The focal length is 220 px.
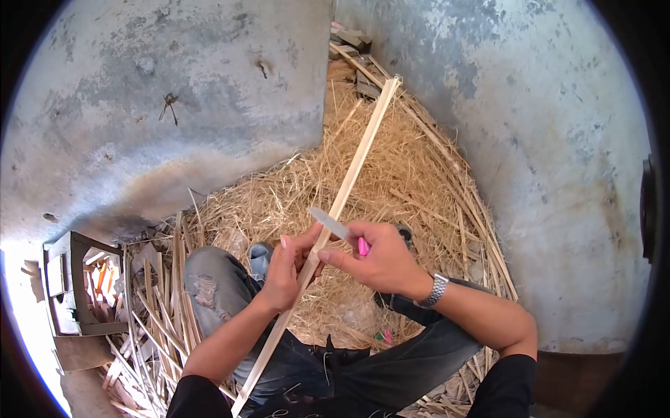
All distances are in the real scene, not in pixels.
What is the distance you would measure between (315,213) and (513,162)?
0.911 m

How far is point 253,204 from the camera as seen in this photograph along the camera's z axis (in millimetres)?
823

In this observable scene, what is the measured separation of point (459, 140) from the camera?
3.001 ft

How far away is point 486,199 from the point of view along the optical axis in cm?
86.8

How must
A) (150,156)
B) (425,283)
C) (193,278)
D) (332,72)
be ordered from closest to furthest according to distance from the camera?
(425,283)
(193,278)
(150,156)
(332,72)

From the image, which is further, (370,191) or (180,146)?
(370,191)

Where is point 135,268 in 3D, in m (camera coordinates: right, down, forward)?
(-0.881, 0.271, 0.664)

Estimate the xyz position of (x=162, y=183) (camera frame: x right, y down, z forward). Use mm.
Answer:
(-603, -95, 611)

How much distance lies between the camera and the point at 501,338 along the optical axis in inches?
7.68

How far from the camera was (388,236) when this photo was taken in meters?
0.267

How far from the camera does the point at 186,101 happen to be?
40.4cm

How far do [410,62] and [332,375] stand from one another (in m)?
1.456

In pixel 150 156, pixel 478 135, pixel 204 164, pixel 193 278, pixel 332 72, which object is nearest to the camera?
pixel 193 278

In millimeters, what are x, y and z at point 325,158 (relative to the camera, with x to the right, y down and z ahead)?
(-10, -198, 825)

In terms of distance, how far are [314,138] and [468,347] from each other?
82.4 centimetres

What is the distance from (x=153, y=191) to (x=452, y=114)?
1386 mm

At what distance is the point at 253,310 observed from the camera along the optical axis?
0.271m

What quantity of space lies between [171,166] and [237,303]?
1.734 ft

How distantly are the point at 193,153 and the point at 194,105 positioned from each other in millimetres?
201

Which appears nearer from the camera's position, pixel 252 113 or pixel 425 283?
pixel 425 283

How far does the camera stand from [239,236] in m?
0.786

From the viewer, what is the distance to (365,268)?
10.06 inches

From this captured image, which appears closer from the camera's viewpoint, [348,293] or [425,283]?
[425,283]
